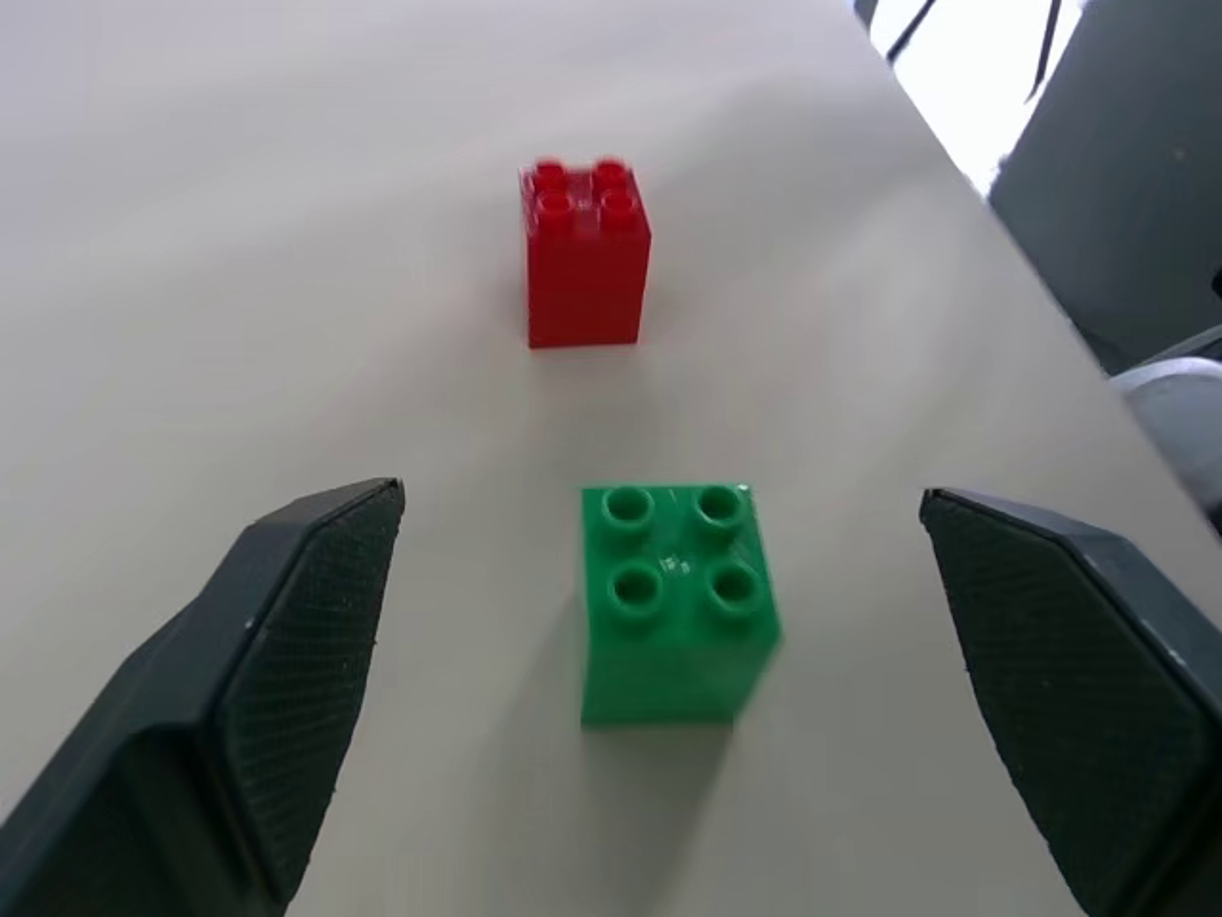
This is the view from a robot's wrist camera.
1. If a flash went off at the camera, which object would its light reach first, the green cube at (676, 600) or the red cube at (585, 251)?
the green cube
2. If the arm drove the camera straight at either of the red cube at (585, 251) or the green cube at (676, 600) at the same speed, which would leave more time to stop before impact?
the red cube
